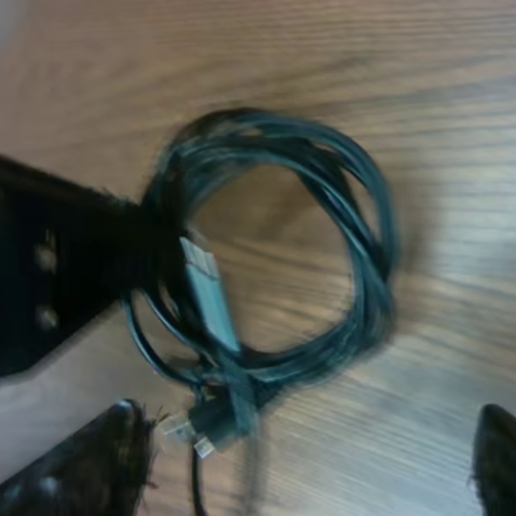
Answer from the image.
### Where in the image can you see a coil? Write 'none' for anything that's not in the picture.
x=284, y=258

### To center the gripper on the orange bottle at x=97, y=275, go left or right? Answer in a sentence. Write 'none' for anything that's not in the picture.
none

